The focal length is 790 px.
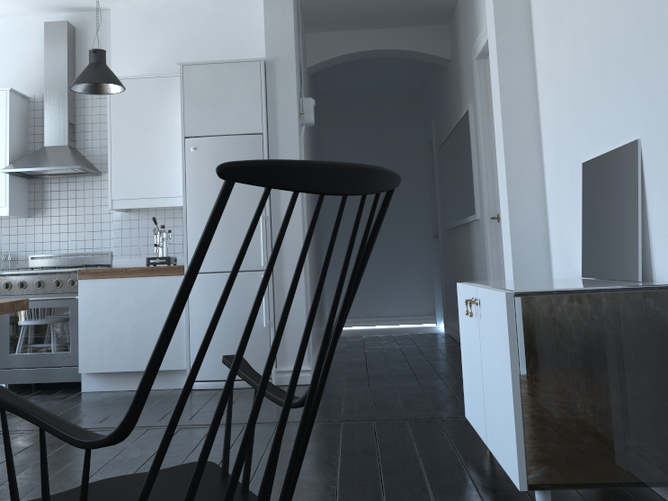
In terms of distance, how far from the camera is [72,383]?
626cm

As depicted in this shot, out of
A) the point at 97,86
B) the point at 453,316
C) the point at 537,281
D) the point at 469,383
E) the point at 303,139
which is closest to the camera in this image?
the point at 537,281

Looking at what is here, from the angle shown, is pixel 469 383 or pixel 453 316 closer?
pixel 469 383

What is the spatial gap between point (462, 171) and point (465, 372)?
3701mm

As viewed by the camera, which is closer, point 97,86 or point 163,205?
point 97,86

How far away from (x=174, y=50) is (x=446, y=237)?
3811 mm

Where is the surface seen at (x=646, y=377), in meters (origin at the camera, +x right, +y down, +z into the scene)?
(3.03, 1.21, 7.97)

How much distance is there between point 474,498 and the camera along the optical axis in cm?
293

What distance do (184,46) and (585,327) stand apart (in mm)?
4430

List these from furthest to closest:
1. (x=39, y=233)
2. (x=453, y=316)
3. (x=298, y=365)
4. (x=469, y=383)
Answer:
(x=453, y=316) > (x=39, y=233) > (x=469, y=383) > (x=298, y=365)

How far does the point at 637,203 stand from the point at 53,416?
2.15m

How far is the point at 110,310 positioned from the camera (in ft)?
18.8

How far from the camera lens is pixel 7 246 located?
6.60 m

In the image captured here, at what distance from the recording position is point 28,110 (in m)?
6.62

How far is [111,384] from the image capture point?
5.79 m

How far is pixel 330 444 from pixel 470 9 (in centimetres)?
387

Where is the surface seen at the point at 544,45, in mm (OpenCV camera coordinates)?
(1088, -1059, 4044)

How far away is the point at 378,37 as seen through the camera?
7.58m

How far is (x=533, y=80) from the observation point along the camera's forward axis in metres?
4.28

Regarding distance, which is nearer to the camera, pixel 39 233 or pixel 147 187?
pixel 147 187

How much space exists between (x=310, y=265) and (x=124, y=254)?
5.03ft

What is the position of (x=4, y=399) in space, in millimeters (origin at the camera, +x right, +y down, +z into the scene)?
(-610, 274, 1480)

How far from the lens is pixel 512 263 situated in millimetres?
4272
